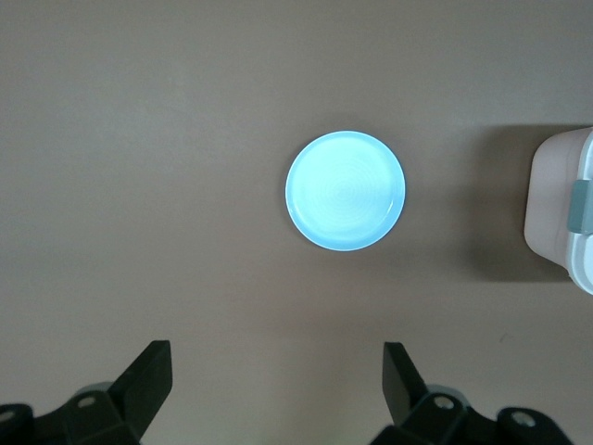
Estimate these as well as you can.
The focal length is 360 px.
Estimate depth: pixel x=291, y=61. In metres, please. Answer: It's 0.540 metres away.
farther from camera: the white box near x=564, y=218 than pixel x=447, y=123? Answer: No
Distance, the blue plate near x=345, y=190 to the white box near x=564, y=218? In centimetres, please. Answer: Approximately 30.1 centimetres.
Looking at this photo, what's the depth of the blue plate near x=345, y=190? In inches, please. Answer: 22.6 inches from the camera.
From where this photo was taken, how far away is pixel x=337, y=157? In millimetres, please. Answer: Close to 563 millimetres.
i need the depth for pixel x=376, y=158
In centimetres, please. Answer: I'd say 56.1 centimetres.
